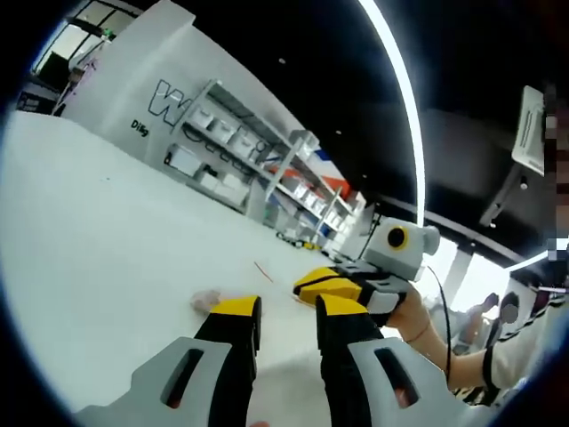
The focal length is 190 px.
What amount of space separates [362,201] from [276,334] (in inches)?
215.81

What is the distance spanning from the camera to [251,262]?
17.74 inches

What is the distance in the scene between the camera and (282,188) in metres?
3.440

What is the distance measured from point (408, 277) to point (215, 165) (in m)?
3.455

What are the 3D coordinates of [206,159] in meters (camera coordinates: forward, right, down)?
(3.016, -1.441, -0.957)

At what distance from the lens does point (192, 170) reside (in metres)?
2.538

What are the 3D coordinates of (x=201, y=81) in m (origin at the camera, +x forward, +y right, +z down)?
(2.387, -1.491, -2.267)

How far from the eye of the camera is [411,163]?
3084 mm

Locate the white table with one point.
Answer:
(107,231)

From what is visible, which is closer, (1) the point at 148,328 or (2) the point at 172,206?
(1) the point at 148,328

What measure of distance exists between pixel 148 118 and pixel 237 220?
2.795m

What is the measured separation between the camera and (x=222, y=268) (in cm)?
32.2

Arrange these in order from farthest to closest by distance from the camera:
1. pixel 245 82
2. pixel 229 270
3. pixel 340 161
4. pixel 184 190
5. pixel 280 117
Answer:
pixel 340 161 > pixel 280 117 > pixel 245 82 > pixel 184 190 > pixel 229 270

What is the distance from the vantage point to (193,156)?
2449 mm

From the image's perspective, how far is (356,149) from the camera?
150.25 inches

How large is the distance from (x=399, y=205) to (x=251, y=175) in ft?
13.820

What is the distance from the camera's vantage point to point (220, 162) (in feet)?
10.519

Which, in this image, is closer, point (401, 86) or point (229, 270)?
point (229, 270)
